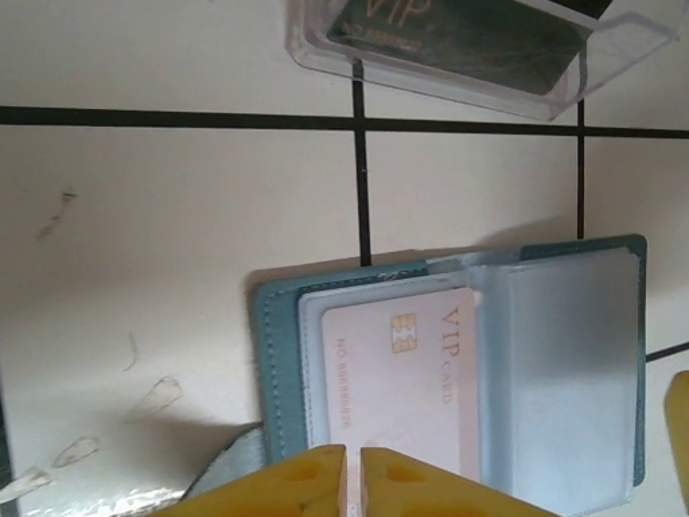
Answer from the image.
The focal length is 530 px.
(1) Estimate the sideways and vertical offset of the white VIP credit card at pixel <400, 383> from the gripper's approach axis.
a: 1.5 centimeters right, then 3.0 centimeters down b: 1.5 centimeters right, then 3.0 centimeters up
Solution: a
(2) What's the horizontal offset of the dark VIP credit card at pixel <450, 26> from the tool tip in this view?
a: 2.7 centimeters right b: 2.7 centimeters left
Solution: a
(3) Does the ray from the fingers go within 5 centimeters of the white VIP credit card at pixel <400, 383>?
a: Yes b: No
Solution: a
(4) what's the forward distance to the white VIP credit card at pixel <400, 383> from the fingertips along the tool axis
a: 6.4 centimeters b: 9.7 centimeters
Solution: a
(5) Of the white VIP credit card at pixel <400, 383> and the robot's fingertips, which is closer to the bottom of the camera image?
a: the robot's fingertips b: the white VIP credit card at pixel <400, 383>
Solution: a
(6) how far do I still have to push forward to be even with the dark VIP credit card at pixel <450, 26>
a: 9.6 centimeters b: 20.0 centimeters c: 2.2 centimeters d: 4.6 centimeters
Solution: a
